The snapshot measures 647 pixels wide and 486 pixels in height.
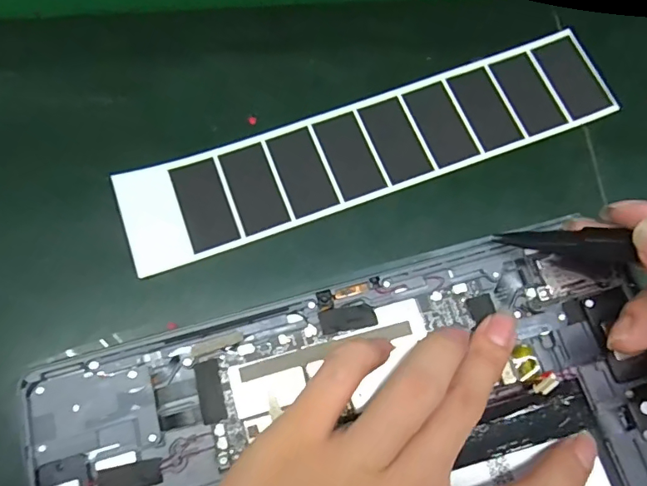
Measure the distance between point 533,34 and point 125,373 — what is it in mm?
280

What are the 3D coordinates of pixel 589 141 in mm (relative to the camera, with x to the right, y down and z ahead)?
(144, -55, 264)

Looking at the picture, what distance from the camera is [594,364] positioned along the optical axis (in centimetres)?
20.5

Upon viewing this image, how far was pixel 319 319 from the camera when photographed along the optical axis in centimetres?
21.0

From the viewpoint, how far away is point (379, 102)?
274 millimetres

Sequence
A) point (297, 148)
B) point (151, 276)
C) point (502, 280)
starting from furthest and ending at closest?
point (297, 148) → point (151, 276) → point (502, 280)

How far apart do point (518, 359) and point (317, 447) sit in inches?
3.85

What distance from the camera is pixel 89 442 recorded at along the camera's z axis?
0.194 metres

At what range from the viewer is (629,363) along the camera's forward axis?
0.670 feet

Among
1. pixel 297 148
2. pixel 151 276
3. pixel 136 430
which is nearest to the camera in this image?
pixel 136 430

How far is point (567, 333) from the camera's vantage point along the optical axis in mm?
209

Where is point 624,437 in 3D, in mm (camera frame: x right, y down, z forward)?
(121, 78, 196)

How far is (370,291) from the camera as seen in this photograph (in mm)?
213

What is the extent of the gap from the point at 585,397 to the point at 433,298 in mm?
72

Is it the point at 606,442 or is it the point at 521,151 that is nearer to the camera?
the point at 606,442

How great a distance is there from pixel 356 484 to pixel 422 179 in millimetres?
159

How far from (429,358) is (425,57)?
184mm

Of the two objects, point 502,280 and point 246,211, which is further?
point 246,211

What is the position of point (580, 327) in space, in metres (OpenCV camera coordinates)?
(0.110, 0.036, 0.209)

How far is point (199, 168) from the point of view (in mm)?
261

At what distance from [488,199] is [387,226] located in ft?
0.179

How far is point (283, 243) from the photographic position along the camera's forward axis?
0.818ft
